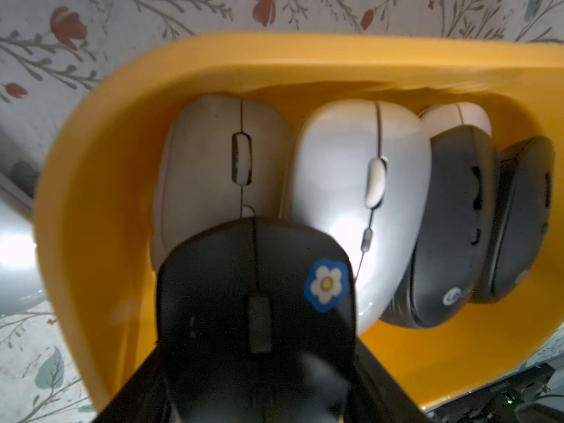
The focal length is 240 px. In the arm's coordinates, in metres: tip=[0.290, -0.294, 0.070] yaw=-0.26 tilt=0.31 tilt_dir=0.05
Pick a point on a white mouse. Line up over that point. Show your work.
White mouse: at (206, 172)
Spot straight below the gripper: (228, 263)
Offset right in the image ~ -0.013 m
Offset up in the image ~ 0.062 m
Image right, in the arm's axes = (cos(yaw), sin(yaw)) = (cos(-0.26), sin(-0.26)) = (0.966, -0.257)
Image up, in the arm's axes = (-sin(yaw), cos(yaw)) = (0.257, 0.966)
Move = offset right * image right + offset up * image up = -0.013 * (0.966, -0.257) + 0.062 * (0.257, 0.966) = (0.003, 0.063) m
New position = tip + move = (0.290, -0.294) + (0.003, 0.063) = (0.293, -0.231) m
Distance to move = sqrt(0.003**2 + 0.063**2) = 0.063 m
Lined up before the move (within 0.02 m)? 0.063 >= 0.02, so no
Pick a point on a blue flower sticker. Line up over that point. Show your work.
Blue flower sticker: at (326, 285)
Spot straight below the gripper: (228, 263)
Offset right in the image ~ 0.012 m
Offset up in the image ~ 0.041 m, after correcting for the viewing angle (in raw pixels, the point is below the landing spot)
Image right, in the arm's axes = (cos(yaw), sin(yaw)) = (cos(-0.26), sin(-0.26)) = (0.966, -0.257)
Image up, in the arm's axes = (-sin(yaw), cos(yaw)) = (0.257, 0.966)
Move = offset right * image right + offset up * image up = 0.012 * (0.966, -0.257) + 0.041 * (0.257, 0.966) = (0.022, 0.037) m
New position = tip + move = (0.290, -0.294) + (0.022, 0.037) = (0.312, -0.257) m
Distance to move = sqrt(0.022**2 + 0.037**2) = 0.043 m
Lined up before the move (within 0.02 m)? 0.043 >= 0.02, so no
